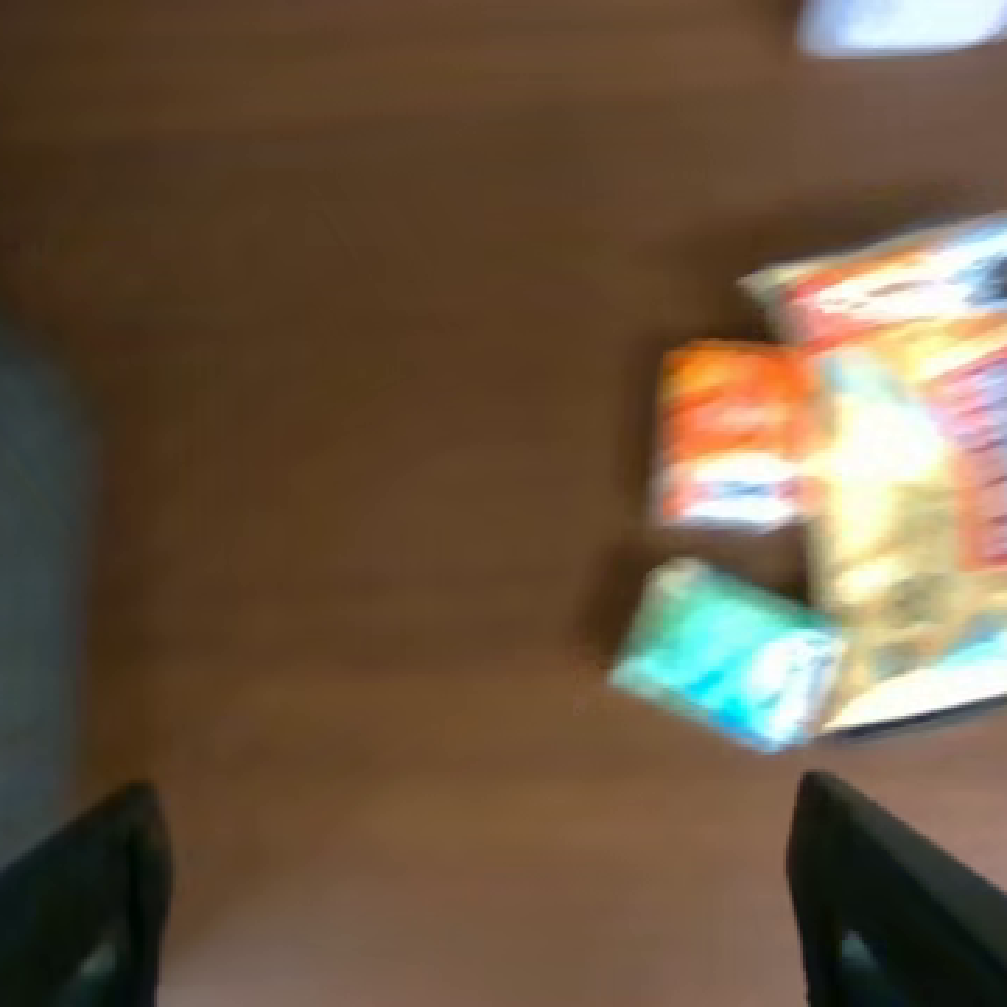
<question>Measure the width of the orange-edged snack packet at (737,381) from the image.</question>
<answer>about 6.2 cm</answer>
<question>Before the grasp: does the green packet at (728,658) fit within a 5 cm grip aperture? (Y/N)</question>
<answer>N</answer>
